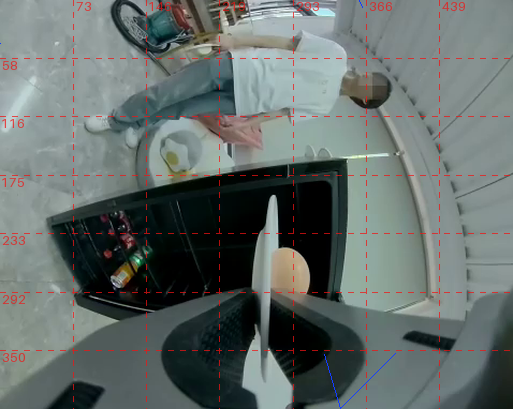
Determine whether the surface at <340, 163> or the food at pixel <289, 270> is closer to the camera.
the food at pixel <289, 270>
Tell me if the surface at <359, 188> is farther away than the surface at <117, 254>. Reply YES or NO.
YES
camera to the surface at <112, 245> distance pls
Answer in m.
0.475 m
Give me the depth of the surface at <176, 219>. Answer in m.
0.604 m
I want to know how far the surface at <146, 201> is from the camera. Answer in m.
0.291 m
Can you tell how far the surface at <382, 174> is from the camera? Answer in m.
1.538 m
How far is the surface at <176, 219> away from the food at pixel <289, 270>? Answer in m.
0.595 m
